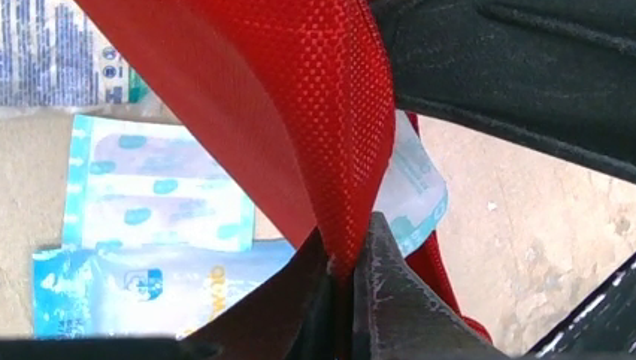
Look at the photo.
- I need to know which of pixel column 58, row 79 and pixel column 615, row 84 is farther from the camera.
1. pixel column 58, row 79
2. pixel column 615, row 84
- 1.
- distance camera pixel column 559, row 333
1. 41.3 centimetres
2. 18.9 centimetres
- 1.
- What distance is there between pixel column 548, row 289 and pixel column 58, row 79?
1. 10.9 centimetres
2. 30.8 centimetres
3. 6.4 centimetres
4. 18.3 centimetres
- 2.
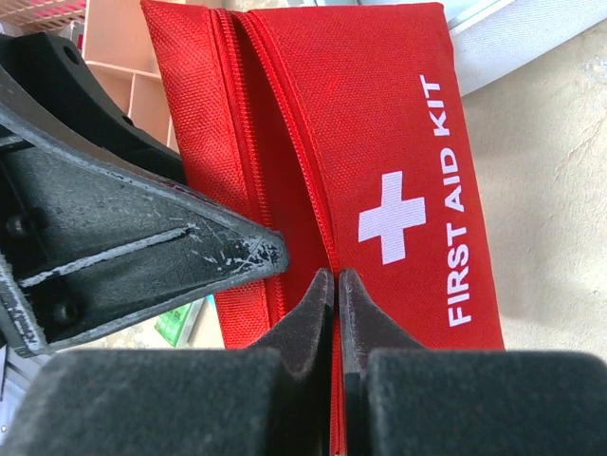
- I need to know which of pixel column 299, row 339 and pixel column 327, row 146 is farther from the camera.
1. pixel column 299, row 339
2. pixel column 327, row 146
- 2.
- distance camera pixel column 340, row 35
1. 15.8 centimetres
2. 8.2 centimetres
- 1.
- What distance is there between pixel column 582, row 329 and pixel column 340, row 35?
1. 36.1 centimetres
2. 21.6 centimetres
- 2.
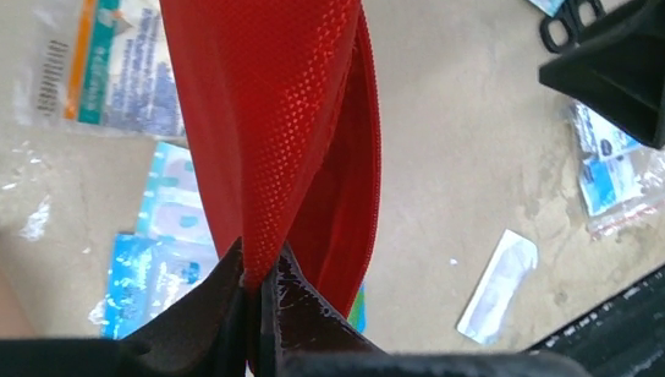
- I need to know which of pixel column 102, row 157 and pixel column 650, row 60 is farther from the camera.
1. pixel column 102, row 157
2. pixel column 650, row 60
- 1.
- distance camera pixel column 31, row 309
1. 20.0 centimetres
2. 12.8 centimetres
3. 31.3 centimetres
- 3.
- What distance is there between pixel column 388, row 208 and pixel column 31, row 309?
1. 11.9 centimetres
2. 50.7 centimetres
3. 5.8 centimetres
4. 24.5 centimetres
- 4.
